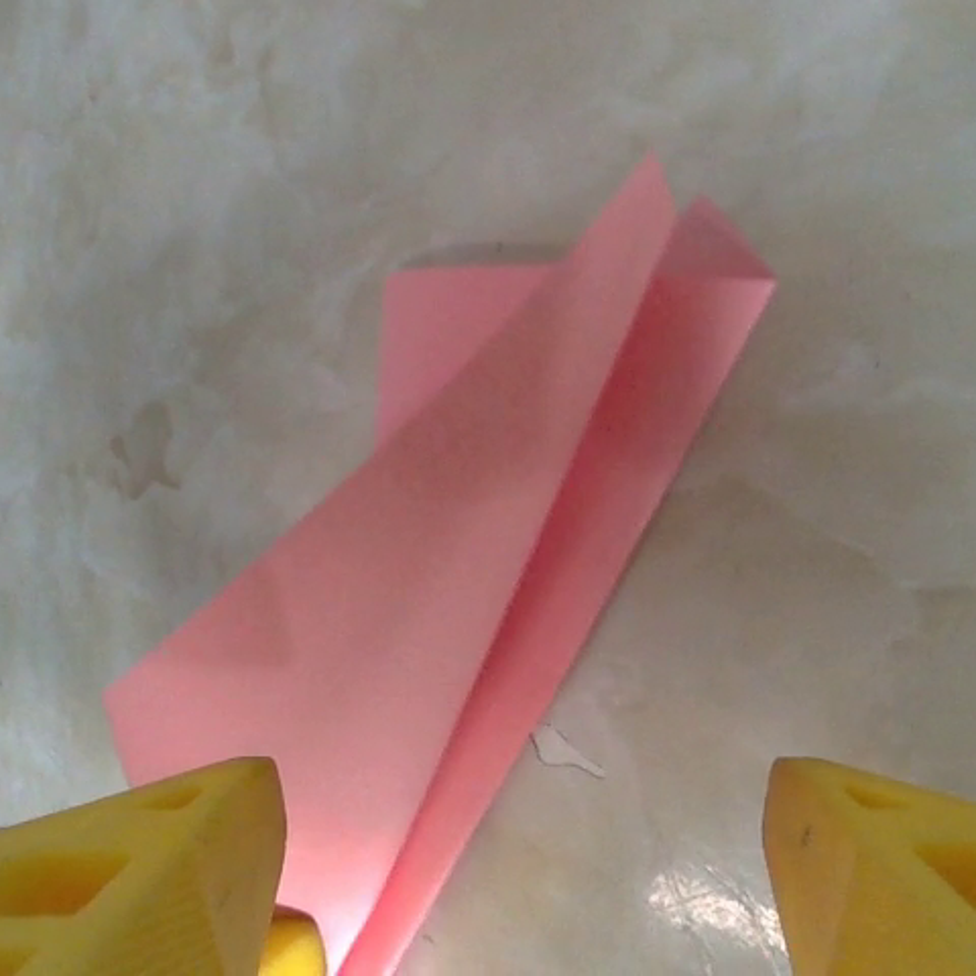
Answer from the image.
Query: Give the distance from the end effector fingertips to the narrow salmon-pink paper plane.
Result: about 2.8 inches
